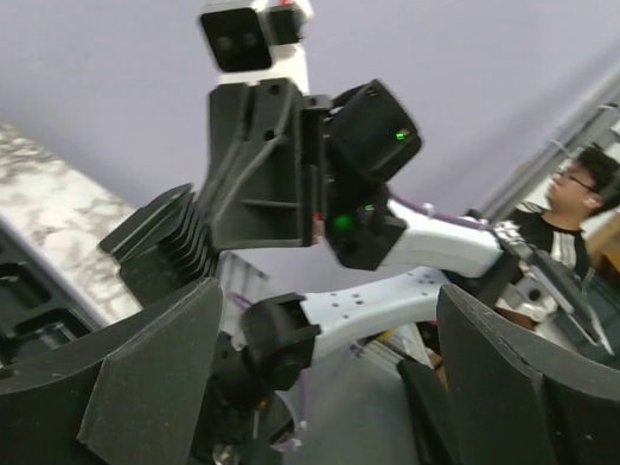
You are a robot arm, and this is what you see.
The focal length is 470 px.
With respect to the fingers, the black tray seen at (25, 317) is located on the left.
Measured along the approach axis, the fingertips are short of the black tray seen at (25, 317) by 115 millimetres.
